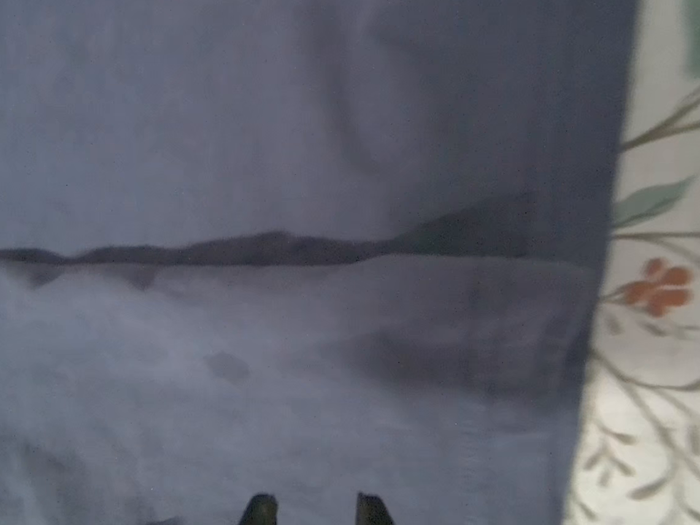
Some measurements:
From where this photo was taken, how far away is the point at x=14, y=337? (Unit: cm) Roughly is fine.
About 15 cm
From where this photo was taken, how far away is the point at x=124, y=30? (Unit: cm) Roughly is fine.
About 14 cm
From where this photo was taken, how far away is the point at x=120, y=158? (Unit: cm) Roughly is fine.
About 14 cm
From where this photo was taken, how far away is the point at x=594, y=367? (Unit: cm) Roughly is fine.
About 13 cm
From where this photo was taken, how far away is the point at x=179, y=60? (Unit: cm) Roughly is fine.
About 14 cm
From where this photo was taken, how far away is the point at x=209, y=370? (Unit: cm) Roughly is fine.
About 14 cm
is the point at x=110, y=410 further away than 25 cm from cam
No
